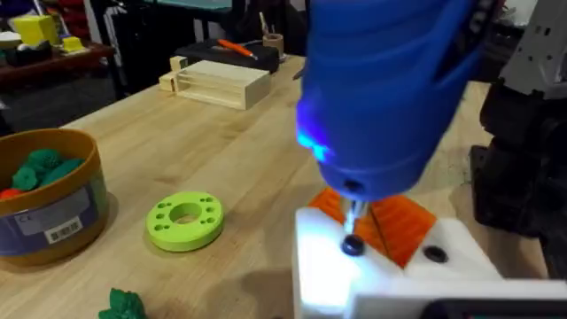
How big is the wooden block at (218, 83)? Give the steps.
Real size ≈ 21.6 cm
Edges: (174, 76), (268, 92)
Size in the image = √((268 - 174)² + (92 - 76)²) = 95 px
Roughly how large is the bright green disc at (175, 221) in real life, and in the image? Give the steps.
Real size ≈ 8.7 cm
Edges: (146, 221), (222, 221)
Size in the image = 222 - 146 = 76 px
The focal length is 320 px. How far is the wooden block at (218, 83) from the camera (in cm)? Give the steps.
Distance = focal length · real size / size in the image = 320 · 21.6 / 95 = 72.8 cm
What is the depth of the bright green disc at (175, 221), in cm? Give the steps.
Distance = focal length · real size / size in the image = 320 · 8.7 / 76 = 36.6 cm
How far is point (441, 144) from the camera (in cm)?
57.4
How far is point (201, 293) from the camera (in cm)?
31.7
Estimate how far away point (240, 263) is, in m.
0.35
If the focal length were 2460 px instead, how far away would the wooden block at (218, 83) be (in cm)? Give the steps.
Distance = focal length · real size / size in the image = 2460 · 21.6 / 95 = 559.3 cm
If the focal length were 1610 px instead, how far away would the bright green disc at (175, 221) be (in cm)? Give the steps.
Distance = focal length · real size / size in the image = 1610 · 8.7 / 76 = 184.3 cm
